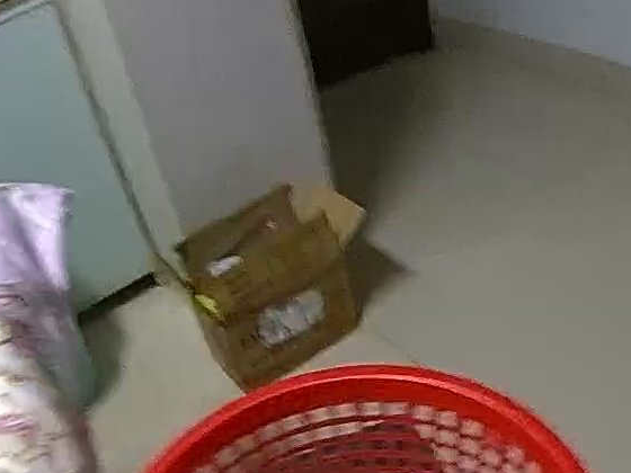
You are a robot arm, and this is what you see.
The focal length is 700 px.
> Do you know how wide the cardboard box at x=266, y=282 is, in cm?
29.6 centimetres.
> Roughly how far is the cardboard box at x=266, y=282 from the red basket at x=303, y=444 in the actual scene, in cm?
84.4 centimetres.
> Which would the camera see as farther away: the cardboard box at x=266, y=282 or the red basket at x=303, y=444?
The cardboard box.
